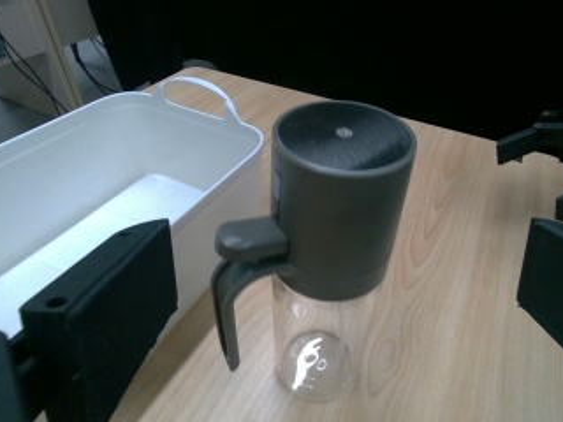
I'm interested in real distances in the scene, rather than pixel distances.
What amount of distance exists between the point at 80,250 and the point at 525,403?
0.37m

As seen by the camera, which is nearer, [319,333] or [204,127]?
[319,333]

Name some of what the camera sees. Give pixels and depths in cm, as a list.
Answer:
- broad grey cap (342, 199): 13.3 cm

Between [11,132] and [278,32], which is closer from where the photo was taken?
[278,32]

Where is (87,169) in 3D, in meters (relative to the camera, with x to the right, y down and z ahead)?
(-0.183, -0.039, 0.372)

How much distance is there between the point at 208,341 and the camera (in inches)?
11.13

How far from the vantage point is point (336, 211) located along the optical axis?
0.14 meters

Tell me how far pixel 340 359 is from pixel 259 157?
0.546 feet

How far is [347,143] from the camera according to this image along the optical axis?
141 mm

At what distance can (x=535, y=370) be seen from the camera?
0.26m

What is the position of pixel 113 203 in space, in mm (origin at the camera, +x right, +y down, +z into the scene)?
(-170, -8, 399)

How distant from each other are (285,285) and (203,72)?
1.836 ft

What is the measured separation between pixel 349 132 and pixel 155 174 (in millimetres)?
327

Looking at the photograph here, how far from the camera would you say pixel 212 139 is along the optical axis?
358 millimetres

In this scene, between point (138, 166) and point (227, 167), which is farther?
point (138, 166)

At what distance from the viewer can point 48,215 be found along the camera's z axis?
35.1 cm

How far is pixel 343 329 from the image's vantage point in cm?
19.0

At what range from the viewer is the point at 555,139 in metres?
0.34
